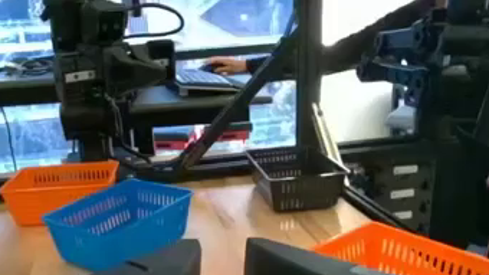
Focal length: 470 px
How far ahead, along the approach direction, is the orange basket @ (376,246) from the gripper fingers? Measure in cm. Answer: 29.4 centimeters
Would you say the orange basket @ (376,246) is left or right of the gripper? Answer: right
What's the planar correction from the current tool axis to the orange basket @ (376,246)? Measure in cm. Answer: right 17.2 centimeters / down 15.3 centimeters
